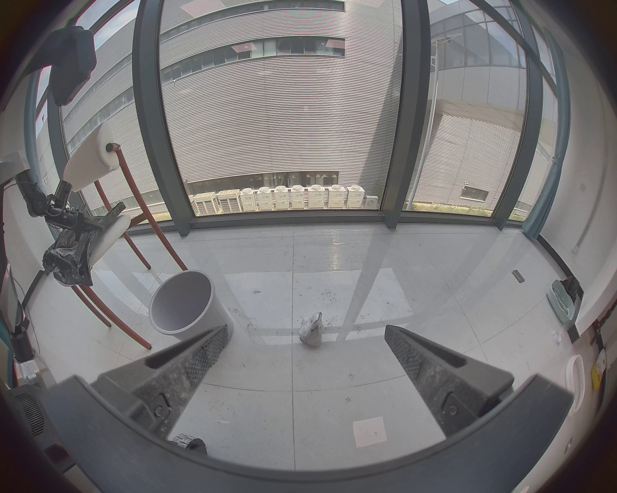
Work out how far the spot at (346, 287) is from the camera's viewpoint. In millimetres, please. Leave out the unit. 732
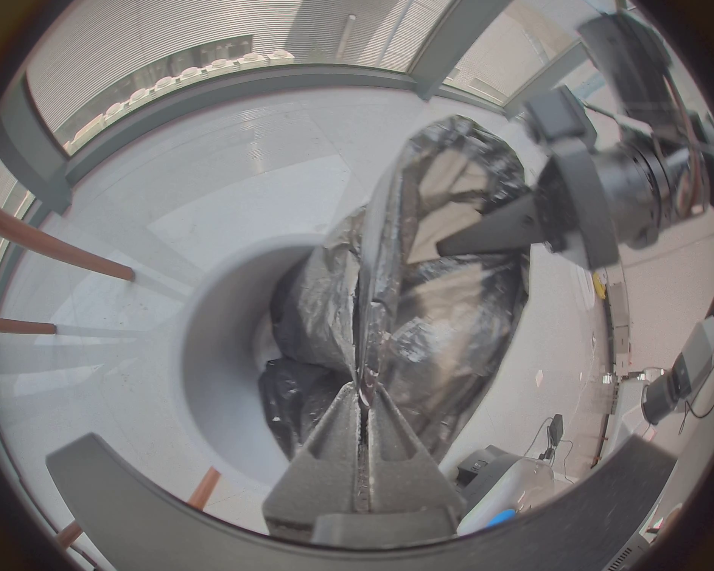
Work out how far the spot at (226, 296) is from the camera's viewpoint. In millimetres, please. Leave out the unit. 149
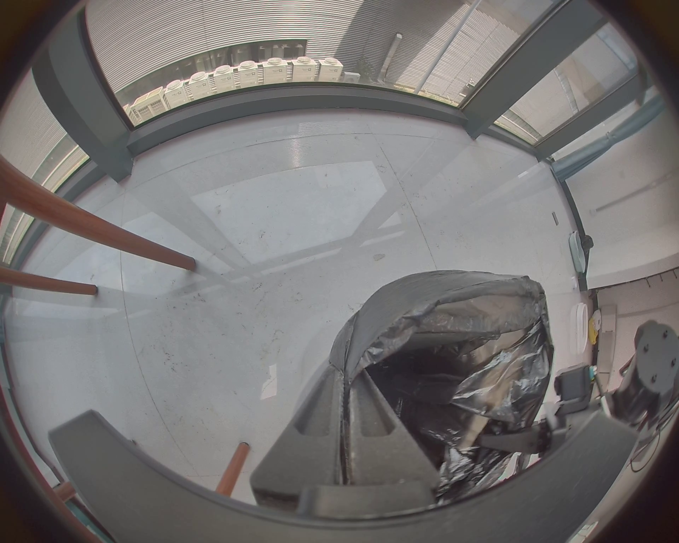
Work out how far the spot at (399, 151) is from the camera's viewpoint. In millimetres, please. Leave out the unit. 558
